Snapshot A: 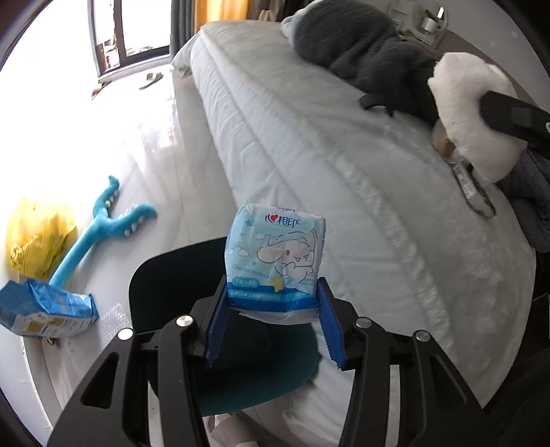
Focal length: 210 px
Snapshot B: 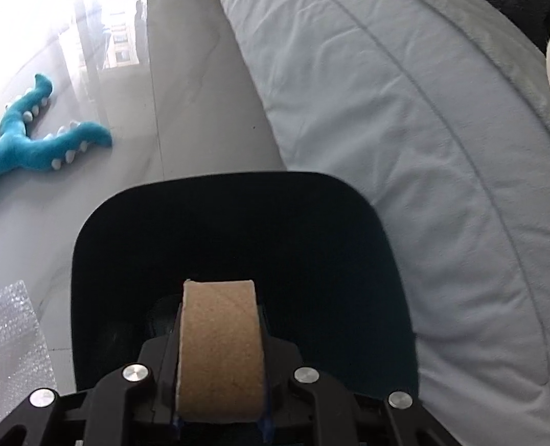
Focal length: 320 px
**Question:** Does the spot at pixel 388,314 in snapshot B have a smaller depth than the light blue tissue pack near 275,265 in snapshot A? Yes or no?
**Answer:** No.

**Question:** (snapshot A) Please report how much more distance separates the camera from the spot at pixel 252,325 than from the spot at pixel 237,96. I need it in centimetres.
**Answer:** 15.8

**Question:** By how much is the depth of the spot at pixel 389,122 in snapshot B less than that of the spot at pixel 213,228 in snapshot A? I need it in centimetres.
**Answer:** 39.3

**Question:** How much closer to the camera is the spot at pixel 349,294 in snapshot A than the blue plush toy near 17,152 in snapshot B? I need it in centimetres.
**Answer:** 23.4

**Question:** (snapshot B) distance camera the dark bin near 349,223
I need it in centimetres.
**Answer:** 24.2

